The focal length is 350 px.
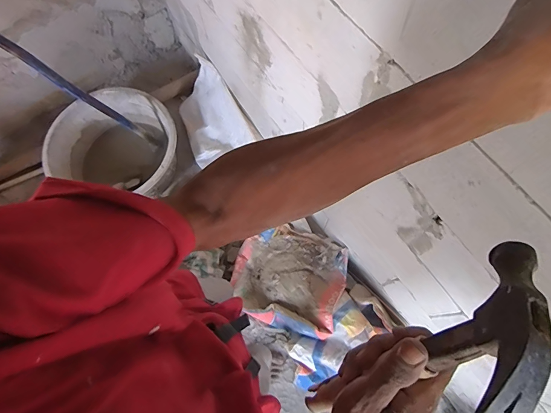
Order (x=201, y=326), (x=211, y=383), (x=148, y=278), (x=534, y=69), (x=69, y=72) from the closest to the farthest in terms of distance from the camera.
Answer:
(x=534, y=69) < (x=148, y=278) < (x=211, y=383) < (x=201, y=326) < (x=69, y=72)

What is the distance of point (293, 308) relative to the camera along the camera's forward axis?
1295 mm

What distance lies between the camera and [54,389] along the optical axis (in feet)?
0.650

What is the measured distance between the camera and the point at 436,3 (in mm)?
407

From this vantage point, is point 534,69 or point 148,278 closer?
point 534,69

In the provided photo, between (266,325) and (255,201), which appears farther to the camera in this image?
(266,325)

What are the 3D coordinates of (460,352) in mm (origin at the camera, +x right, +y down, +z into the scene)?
(121, 96, 232)

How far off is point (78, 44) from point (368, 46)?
1547mm

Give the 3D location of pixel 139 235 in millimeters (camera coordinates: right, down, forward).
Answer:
(-92, 19, 238)

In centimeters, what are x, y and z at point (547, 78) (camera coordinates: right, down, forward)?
(16.0, -7.5, 20.7)

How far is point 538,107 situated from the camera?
0.217 m

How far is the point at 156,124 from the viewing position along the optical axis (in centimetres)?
169.9

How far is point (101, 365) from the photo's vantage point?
9.43 inches

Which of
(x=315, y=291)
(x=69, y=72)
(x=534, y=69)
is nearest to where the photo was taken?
(x=534, y=69)

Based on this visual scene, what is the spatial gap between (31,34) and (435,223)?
169.4cm

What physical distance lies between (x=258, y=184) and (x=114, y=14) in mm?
1706

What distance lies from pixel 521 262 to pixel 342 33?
1.612ft

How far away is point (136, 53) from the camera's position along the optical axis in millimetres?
1786

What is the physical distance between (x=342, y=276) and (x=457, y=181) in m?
0.790

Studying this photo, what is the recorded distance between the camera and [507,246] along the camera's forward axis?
9.13 inches

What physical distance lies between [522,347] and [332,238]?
120.3 centimetres

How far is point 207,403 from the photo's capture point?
38.4cm
